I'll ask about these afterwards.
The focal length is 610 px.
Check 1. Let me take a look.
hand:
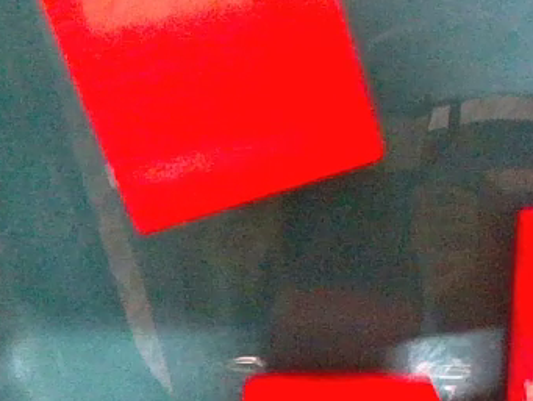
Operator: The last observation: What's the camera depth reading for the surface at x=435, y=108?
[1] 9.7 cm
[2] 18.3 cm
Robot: [1]
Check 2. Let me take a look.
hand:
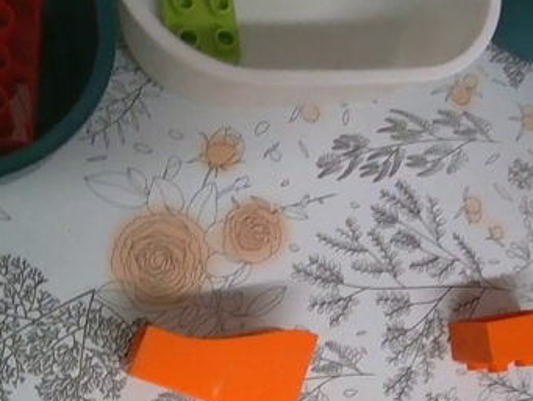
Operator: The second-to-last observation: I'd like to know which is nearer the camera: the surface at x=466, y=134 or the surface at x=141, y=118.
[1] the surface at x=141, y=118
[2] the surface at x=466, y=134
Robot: [1]
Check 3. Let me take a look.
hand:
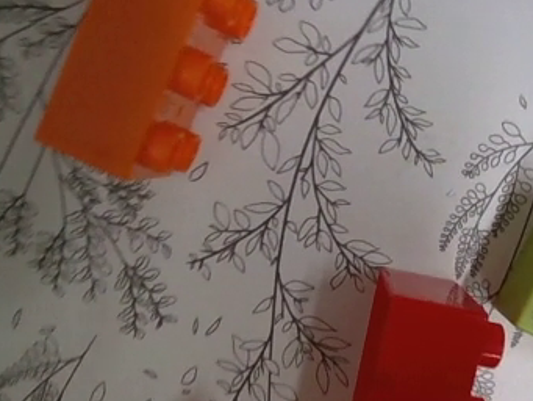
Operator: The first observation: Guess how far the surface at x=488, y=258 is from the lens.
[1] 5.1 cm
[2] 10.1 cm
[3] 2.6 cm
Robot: [2]
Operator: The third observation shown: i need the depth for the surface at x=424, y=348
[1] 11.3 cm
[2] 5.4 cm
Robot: [1]
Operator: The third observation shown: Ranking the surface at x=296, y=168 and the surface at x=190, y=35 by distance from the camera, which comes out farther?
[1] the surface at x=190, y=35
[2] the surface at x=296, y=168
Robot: [2]
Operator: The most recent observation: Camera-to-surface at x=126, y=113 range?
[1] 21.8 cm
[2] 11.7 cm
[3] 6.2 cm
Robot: [2]
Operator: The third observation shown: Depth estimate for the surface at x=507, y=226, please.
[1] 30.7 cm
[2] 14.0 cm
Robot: [2]
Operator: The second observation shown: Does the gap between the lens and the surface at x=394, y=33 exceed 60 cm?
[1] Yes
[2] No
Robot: [2]
